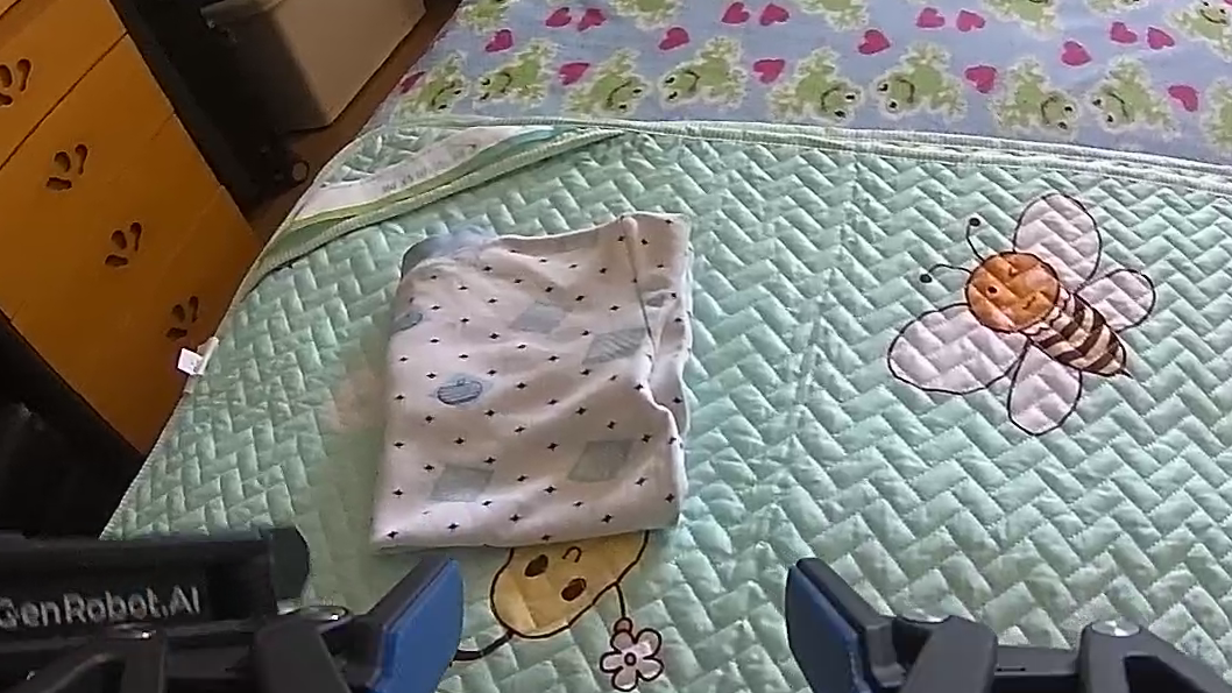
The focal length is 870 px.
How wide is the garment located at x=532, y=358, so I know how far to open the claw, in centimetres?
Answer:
about 16.8 centimetres
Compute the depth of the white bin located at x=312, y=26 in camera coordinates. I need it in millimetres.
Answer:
about 1596 millimetres
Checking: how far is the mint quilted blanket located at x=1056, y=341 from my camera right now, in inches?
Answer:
about 18.0 inches
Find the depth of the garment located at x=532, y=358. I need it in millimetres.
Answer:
about 489 millimetres
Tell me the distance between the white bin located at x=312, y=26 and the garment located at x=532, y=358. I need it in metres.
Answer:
about 1.432 metres
